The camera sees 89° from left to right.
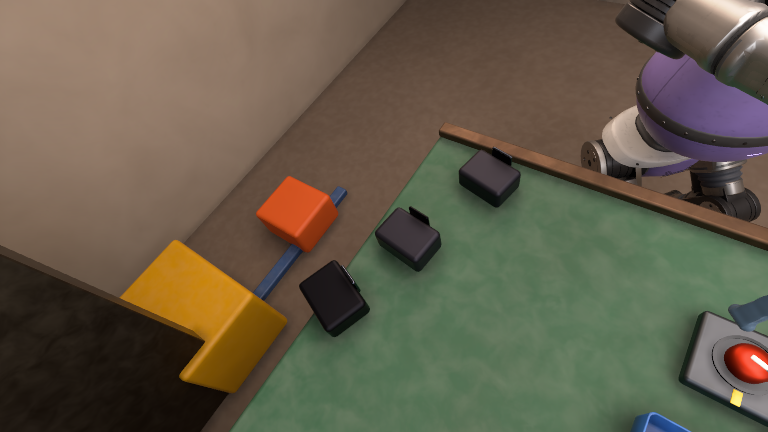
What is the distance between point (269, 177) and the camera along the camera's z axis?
2189mm

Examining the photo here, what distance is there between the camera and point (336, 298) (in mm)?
752

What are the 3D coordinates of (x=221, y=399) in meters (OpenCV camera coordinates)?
(-0.657, 0.742, 1.579)

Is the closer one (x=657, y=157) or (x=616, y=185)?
(x=616, y=185)

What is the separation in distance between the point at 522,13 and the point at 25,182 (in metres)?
2.702

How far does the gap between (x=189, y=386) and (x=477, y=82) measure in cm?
204.3

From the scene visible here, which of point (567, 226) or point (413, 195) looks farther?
point (413, 195)

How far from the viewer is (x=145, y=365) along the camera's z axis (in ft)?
3.892

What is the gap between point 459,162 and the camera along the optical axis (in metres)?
0.932

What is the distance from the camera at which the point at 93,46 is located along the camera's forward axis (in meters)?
1.403

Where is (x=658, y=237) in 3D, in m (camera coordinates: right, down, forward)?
(0.526, 0.041, 0.749)

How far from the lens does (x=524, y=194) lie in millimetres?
853

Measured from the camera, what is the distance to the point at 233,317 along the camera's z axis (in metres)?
1.400

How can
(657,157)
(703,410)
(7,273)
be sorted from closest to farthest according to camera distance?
(703,410) → (7,273) → (657,157)

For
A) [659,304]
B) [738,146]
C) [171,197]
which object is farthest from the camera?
[171,197]

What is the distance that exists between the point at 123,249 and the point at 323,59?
1.499 metres

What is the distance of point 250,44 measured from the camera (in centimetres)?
192.3

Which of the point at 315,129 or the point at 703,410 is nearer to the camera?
the point at 703,410

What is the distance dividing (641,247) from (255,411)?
0.791 m

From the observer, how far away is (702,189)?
4.327 feet

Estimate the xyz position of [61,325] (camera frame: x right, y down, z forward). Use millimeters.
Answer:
(-766, 260, 928)

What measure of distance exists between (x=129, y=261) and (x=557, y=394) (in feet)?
6.299

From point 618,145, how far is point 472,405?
3.024 ft
